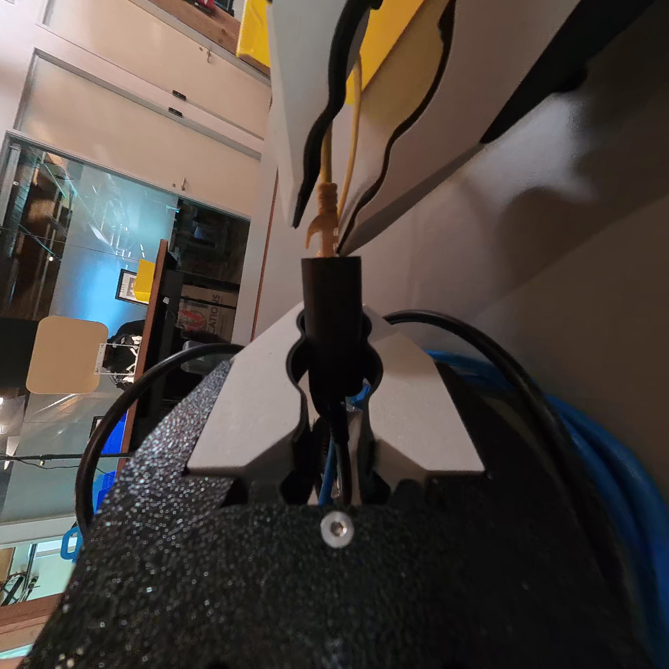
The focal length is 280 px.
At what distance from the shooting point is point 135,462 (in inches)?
2.51

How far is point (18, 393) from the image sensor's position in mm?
1303

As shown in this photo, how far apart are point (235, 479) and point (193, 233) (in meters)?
4.267

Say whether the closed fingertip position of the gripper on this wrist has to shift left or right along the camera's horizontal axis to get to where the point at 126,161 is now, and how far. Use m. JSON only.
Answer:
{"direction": "left", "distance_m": 2.431}

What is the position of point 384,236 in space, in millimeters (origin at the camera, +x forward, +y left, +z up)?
(192, -34, 67)

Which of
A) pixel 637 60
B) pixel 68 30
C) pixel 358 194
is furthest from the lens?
pixel 68 30

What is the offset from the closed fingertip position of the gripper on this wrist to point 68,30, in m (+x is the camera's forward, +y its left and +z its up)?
(2.880, 2.870, 3.272)

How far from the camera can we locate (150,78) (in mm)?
3411

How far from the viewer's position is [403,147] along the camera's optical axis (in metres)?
0.088

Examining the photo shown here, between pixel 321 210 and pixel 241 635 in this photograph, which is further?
pixel 321 210

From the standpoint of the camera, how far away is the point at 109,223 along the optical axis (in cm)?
320.5

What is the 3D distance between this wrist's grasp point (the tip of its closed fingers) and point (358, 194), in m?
0.130

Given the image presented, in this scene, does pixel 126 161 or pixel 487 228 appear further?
pixel 126 161

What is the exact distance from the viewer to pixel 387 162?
0.092m

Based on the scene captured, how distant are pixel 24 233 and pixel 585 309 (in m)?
4.367

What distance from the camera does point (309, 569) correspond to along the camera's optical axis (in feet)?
0.147

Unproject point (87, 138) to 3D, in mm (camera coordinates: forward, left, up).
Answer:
(3103, 2733, 2171)

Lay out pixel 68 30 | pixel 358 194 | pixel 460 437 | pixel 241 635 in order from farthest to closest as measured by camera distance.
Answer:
pixel 68 30 → pixel 358 194 → pixel 460 437 → pixel 241 635

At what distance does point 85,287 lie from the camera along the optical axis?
3.070 metres

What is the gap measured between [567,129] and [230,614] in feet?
0.552

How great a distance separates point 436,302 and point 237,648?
13.8 cm

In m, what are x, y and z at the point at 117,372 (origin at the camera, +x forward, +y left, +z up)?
(1.698, 1.310, -0.229)

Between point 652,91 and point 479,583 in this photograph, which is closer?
point 479,583

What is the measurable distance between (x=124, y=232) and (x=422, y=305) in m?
4.160

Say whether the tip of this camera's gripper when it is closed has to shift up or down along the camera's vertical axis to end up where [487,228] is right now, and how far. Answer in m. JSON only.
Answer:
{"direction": "up", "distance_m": 0.032}

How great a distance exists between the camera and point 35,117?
2.889 m

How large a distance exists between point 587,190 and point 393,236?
10.1 centimetres
